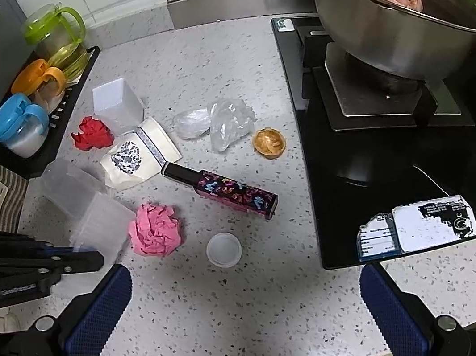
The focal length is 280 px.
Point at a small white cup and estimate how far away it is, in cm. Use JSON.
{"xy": [224, 249], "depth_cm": 25.4}
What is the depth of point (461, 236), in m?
0.220
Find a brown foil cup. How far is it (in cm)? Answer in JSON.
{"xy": [269, 142], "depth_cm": 30.0}
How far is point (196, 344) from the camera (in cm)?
22.2
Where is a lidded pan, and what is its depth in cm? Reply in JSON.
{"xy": [399, 26], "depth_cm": 17.9}
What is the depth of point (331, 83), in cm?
32.3
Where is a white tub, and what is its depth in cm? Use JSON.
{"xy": [119, 101], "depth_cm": 28.1}
